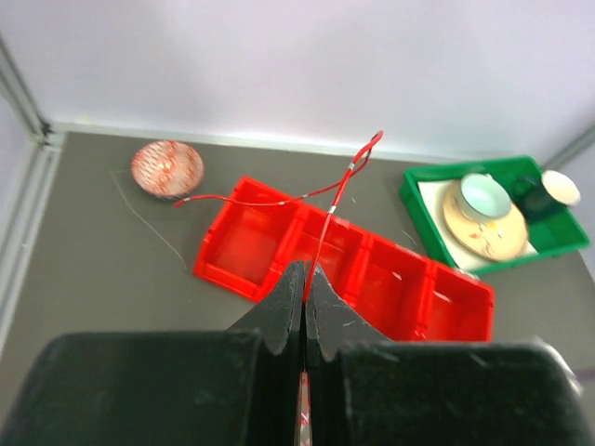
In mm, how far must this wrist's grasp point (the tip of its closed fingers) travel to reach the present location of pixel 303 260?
508

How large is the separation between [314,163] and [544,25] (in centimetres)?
47.5

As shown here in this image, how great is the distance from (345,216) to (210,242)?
287mm

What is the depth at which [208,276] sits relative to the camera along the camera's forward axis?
1.888 ft

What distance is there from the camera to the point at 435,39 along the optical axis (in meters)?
0.62

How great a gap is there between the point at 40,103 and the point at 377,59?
0.63m

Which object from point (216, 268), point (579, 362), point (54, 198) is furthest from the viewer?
point (579, 362)

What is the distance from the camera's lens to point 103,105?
26.87 inches

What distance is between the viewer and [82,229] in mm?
599

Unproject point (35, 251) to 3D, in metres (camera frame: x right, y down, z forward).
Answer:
(-0.419, 0.044, 0.565)

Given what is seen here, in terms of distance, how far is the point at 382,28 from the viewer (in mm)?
598

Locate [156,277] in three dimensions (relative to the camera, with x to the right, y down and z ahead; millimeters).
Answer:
(-237, 87, 588)

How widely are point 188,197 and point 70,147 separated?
9.48 inches

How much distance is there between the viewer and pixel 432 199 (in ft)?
2.54

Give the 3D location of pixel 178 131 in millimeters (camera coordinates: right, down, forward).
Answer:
(-257, -191, 750)

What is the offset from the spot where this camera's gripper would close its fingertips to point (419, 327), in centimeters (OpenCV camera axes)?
(18.2, 14.2, 41.3)

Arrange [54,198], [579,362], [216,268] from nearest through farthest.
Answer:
1. [216,268]
2. [54,198]
3. [579,362]

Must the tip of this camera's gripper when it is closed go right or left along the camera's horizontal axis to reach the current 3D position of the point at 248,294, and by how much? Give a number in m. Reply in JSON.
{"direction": "left", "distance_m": 0.086}

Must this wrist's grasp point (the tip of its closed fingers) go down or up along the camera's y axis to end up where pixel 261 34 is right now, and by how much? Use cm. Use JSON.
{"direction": "up", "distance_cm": 32.8}

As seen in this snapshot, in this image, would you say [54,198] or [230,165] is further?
[230,165]

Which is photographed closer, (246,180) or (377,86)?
(246,180)

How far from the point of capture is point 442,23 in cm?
59.9

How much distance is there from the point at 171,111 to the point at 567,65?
30.60 inches

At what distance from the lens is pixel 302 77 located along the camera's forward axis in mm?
668

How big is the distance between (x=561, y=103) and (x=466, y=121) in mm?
202

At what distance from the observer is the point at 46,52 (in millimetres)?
583
